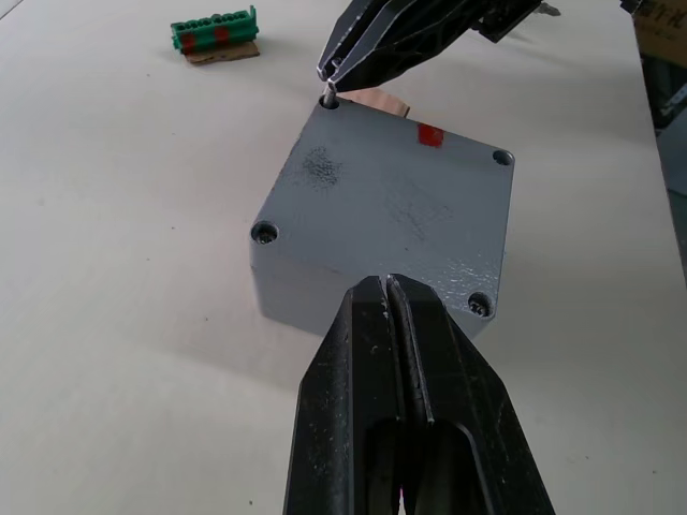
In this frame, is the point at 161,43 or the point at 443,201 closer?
the point at 443,201

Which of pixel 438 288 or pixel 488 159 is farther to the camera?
pixel 488 159

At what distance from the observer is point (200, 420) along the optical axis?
152 mm

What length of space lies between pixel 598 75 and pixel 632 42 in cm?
6.5

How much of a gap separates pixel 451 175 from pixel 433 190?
0.42 inches

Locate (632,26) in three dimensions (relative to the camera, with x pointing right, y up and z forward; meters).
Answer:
(0.231, 0.185, 0.338)

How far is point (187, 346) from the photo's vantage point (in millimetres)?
164

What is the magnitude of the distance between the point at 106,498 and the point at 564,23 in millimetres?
403

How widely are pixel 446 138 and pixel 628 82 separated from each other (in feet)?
0.761

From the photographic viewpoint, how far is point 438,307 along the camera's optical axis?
7.6cm

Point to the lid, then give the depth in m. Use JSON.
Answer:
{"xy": [397, 205], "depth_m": 0.139}

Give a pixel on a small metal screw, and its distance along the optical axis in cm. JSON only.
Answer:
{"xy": [330, 97], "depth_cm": 15.4}

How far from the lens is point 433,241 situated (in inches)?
5.28

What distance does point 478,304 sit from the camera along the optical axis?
12.8cm

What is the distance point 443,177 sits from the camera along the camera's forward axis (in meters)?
0.148

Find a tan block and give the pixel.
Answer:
(378, 102)

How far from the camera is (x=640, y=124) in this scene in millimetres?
276

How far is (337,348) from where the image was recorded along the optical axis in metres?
0.070

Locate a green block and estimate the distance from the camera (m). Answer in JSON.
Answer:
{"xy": [216, 30], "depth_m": 0.238}

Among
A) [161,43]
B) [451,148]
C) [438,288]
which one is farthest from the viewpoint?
[161,43]

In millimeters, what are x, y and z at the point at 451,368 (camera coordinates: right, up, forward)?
(16, -17, 64)
